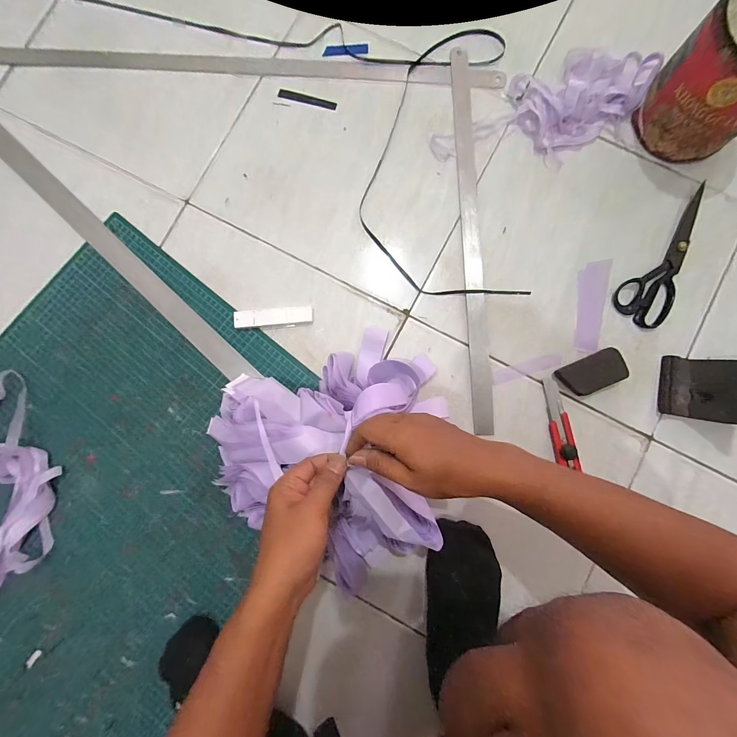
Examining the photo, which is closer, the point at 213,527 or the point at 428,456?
the point at 428,456

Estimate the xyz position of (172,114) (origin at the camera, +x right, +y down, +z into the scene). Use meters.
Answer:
(-0.323, -0.419, 0.538)

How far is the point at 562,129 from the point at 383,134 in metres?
0.279

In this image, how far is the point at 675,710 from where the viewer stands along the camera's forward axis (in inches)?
4.86

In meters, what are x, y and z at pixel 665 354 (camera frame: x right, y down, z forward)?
(0.439, -0.021, 0.482)

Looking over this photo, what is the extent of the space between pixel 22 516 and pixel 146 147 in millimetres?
590

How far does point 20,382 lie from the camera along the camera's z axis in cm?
49.1

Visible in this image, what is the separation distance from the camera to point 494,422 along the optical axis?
1.579 ft

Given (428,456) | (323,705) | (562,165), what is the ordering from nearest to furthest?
(428,456) → (323,705) → (562,165)

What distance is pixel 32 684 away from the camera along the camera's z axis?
0.461m

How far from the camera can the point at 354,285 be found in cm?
51.1

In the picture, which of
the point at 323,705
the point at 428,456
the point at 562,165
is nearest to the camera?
the point at 428,456

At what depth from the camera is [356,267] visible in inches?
20.25

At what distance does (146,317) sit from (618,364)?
710mm

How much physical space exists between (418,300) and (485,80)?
37.5 centimetres

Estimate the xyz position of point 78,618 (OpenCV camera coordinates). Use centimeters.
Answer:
(-42.5, 36.7, 47.9)

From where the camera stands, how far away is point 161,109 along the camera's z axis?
541 millimetres

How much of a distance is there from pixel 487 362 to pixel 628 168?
1.224 feet

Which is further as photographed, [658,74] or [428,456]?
[658,74]

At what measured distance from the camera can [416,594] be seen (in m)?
0.465

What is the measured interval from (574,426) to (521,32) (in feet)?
2.061

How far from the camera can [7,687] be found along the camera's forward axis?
463mm
